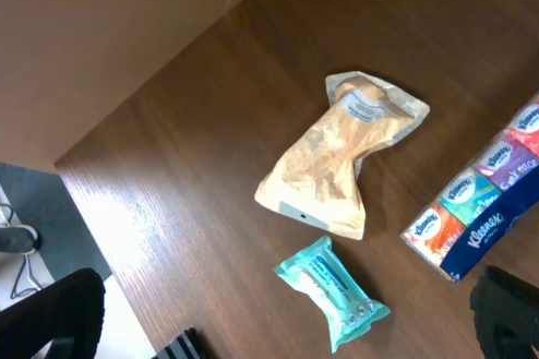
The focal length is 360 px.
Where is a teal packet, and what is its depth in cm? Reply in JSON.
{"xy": [314, 272], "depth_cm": 40.7}
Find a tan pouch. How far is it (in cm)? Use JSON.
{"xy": [307, 190], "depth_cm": 44.1}
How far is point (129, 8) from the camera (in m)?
0.463
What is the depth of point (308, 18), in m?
0.540
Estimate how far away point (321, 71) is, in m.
0.513
